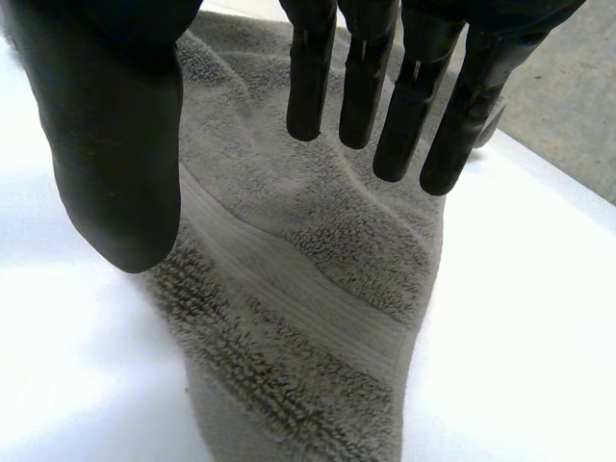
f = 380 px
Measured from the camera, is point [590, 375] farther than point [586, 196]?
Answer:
no
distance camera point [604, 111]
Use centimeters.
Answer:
around 56.8 cm
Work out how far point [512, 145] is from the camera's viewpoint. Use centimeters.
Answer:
around 62.5 cm
